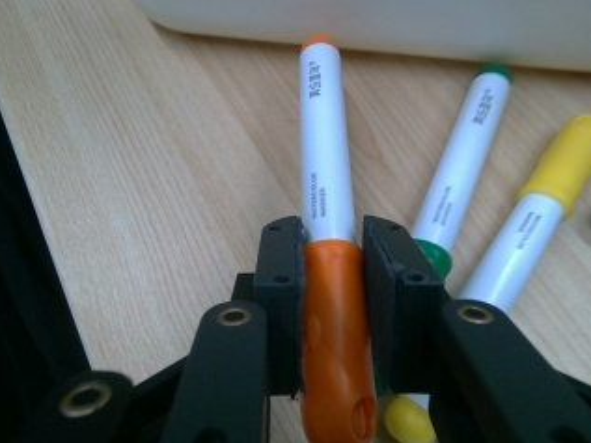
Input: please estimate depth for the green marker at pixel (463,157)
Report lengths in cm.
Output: The green marker at pixel (463,157) sits about 14 cm away.
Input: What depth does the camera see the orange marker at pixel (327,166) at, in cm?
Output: Maybe 11 cm.
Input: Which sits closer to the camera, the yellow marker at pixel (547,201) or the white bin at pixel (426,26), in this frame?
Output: The nearer one is the yellow marker.
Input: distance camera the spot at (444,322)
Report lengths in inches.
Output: It's roughly 3 in from the lens.
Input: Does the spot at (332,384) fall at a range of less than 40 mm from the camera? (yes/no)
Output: No
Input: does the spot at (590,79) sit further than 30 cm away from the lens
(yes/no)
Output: No
